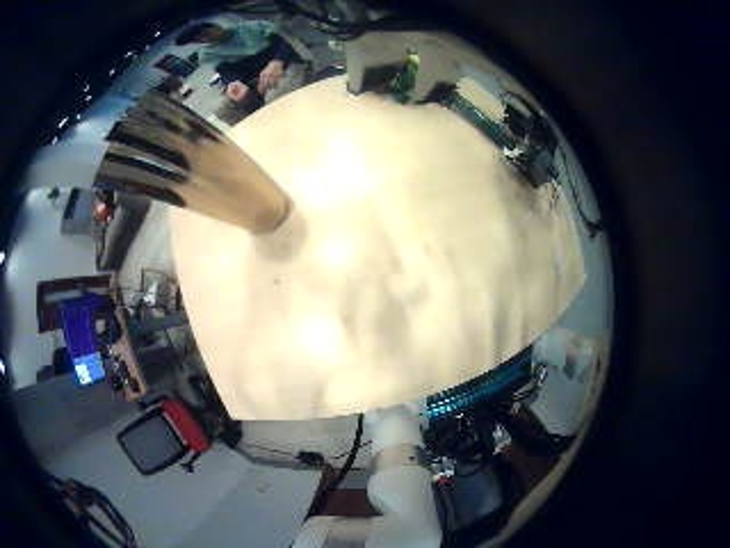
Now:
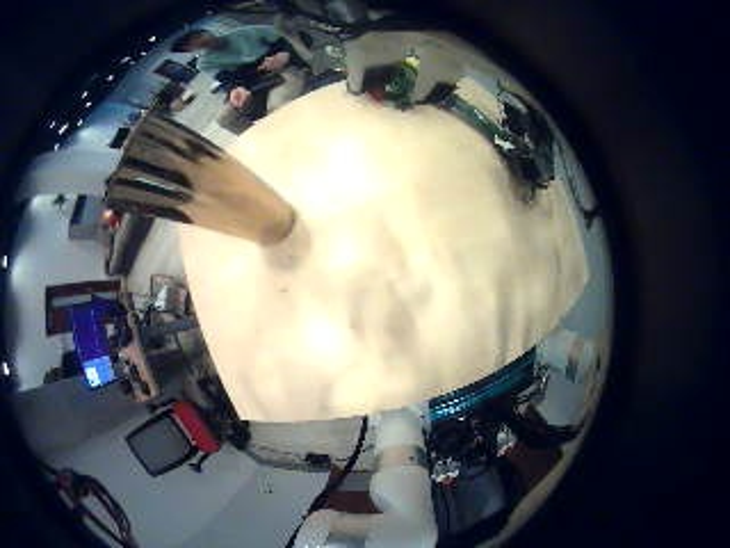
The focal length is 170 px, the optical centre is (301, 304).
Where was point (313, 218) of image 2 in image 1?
[309, 208]
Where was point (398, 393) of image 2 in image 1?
[392, 392]
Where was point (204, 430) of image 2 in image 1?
[195, 428]
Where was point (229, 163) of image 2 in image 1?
[228, 147]
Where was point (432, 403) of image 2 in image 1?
[429, 400]
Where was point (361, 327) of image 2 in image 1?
[356, 323]
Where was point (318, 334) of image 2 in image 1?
[311, 329]
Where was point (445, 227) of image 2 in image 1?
[443, 223]
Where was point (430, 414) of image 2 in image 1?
[427, 412]
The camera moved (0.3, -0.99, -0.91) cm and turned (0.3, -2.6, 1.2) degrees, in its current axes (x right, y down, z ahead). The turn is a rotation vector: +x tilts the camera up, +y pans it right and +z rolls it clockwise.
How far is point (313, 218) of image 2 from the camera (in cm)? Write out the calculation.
Same point in image 1: (309, 208)
Lens distortion: too large to triangulate
Estimated depth ~ 29.4 cm
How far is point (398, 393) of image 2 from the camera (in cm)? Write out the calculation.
Same point in image 1: (392, 392)
Lens distortion: too large to triangulate
Estimated depth ~ 27.0 cm
